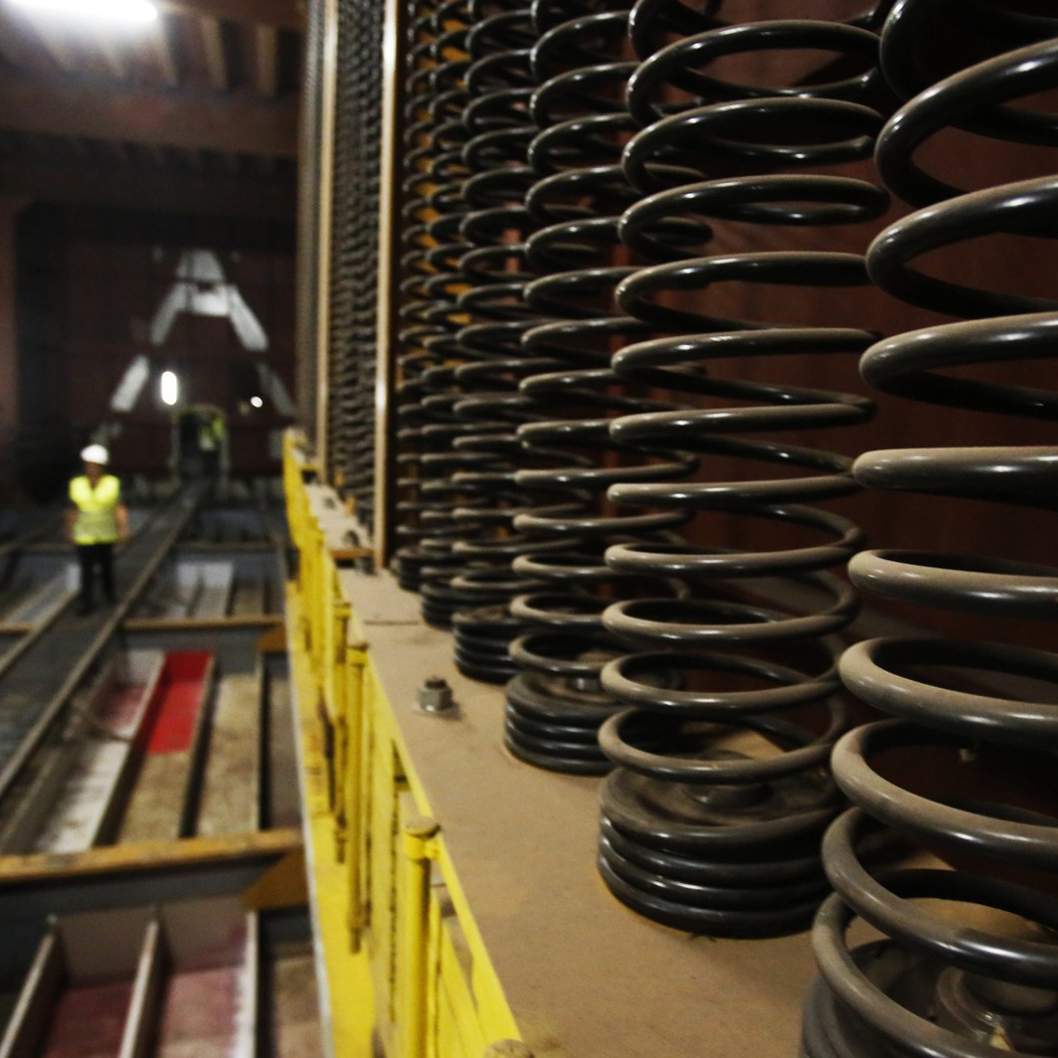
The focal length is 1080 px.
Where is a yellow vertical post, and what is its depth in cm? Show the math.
Pixel: (358, 791)
Edge pixels: (358, 650), (358, 949)
Span in pixels = 949 − 650 = 299 px
Actual span ≈ 71.1 cm
Depth = focal length × actual span ÷ span in pixels = 1080 × 71.1 ÷ 299 = 256.8 cm
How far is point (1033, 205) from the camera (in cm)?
132.4
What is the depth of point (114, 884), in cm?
375.8
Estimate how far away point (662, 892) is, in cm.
161.0
